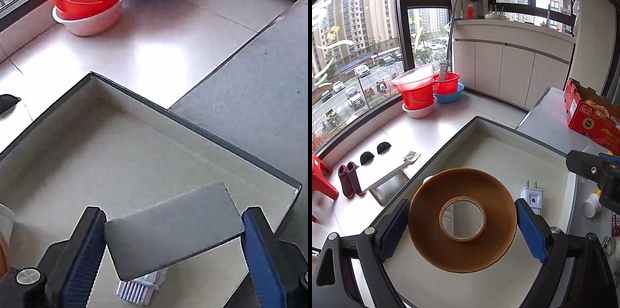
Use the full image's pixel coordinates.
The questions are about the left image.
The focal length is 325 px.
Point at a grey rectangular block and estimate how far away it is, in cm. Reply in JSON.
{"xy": [176, 235], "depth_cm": 11.4}
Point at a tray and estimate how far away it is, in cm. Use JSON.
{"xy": [129, 129], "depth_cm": 28.4}
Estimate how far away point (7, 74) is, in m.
1.25
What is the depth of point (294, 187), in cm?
20.0
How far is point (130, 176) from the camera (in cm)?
25.6
